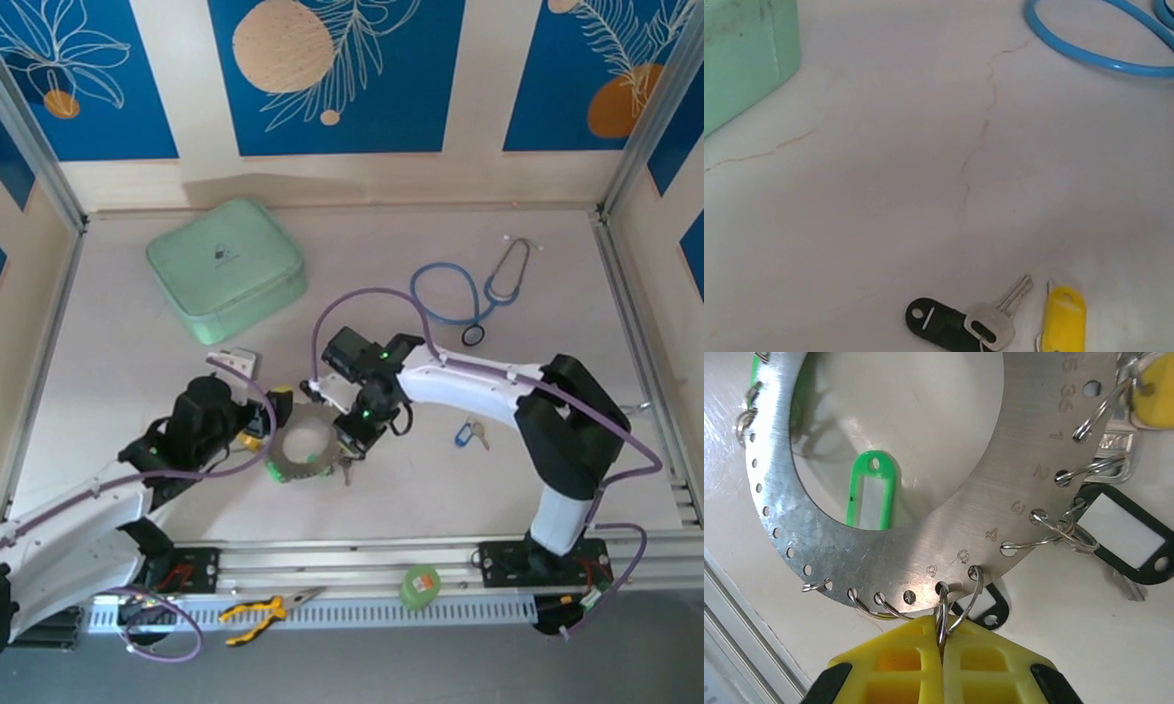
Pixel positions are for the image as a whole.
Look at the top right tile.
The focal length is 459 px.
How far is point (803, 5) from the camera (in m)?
0.382
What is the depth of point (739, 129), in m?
0.291
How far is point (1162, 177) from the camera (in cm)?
31.9
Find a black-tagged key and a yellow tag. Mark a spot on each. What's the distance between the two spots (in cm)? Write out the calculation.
Black-tagged key: at (941, 325), depth ~ 22.9 cm
Yellow tag: at (1066, 321), depth ~ 23.7 cm
Offset in the image plane ~ 6.6 cm
Depth offset = 23.7 - 22.9 = 0.8 cm
Straight-line distance = sqrt(offset in the image plane**2 + depth offset**2) = sqrt(6.6**2 + 0.8**2) = 6.6 cm
